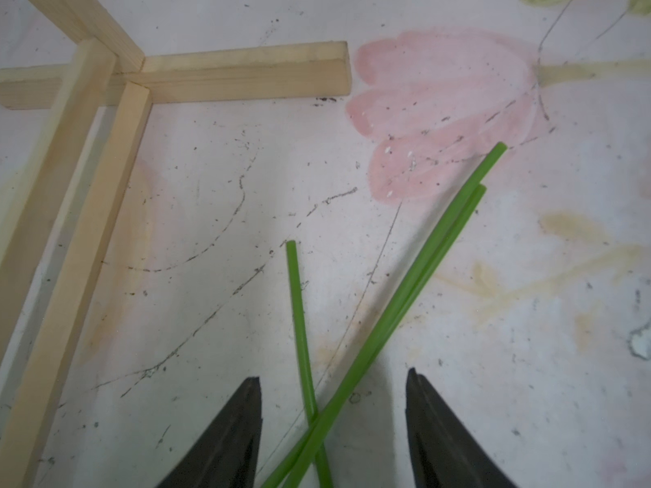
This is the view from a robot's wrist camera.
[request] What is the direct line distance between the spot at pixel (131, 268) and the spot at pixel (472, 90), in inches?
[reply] About 8.2 in apart.
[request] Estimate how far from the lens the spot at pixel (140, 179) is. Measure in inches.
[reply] Estimated at 6.9 in.
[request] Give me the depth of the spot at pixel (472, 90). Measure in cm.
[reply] 14.2 cm or so.
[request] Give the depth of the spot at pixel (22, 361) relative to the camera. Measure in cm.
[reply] About 15.8 cm from the camera.
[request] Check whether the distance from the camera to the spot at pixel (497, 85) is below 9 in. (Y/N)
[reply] Y
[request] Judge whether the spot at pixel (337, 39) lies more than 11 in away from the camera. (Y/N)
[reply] N
